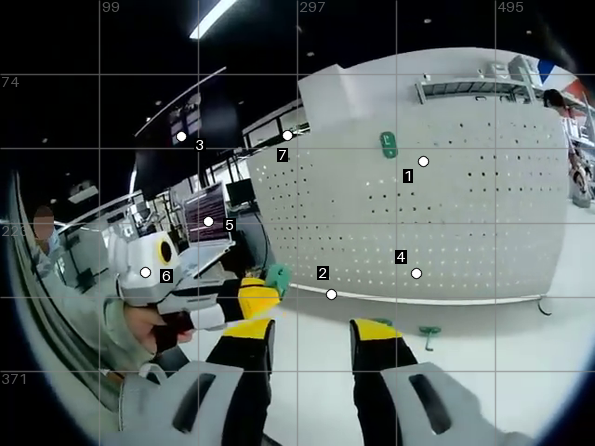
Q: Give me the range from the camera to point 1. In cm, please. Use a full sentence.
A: Point 1 lies at roughly 25.9 centimetres from the camera.
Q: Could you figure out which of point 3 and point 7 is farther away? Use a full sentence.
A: Of point 3 and point 7, the camera is farther from point 7.
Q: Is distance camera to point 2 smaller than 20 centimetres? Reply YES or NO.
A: NO
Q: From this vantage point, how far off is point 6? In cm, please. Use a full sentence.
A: Relative to the camera, point 6 sits at a depth of 13.2 centimetres.
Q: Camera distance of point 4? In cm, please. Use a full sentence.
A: From the lens, point 4 is about 33.3 centimetres away.
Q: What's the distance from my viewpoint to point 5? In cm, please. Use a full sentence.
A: Seen from the camera, point 5 lies at a depth of 75.1 centimetres.
